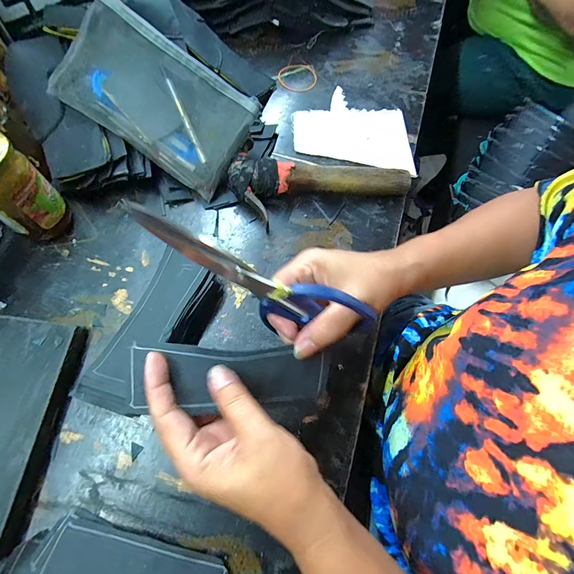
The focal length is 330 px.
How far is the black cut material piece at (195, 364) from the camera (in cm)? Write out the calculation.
Edge pixels: (130, 376), (323, 383)
Actual size across the view ≈ 14.7 cm
Size in the image = √((323 − 130)² + (383 − 376)²) = 193 px
Distance = focal length × actual size / size in the image = 330 × 14.7 / 193 = 25.1 cm
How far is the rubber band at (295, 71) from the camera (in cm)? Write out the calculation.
Edge pixels: (276, 78), (317, 78)
Actual size across the view ≈ 6.2 cm
Size in the image = 317 − 276 = 41 px
Distance = focal length × actual size / size in the image = 330 × 6.2 / 41 = 49.9 cm
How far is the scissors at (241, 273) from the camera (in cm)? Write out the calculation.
Edge pixels: (123, 206), (377, 315)
Actual size across the view ≈ 19.6 cm
Size in the image = √((377 − 123)² + (315 − 206)²) = 276 px
Distance = focal length × actual size / size in the image = 330 × 19.6 / 276 = 23.4 cm
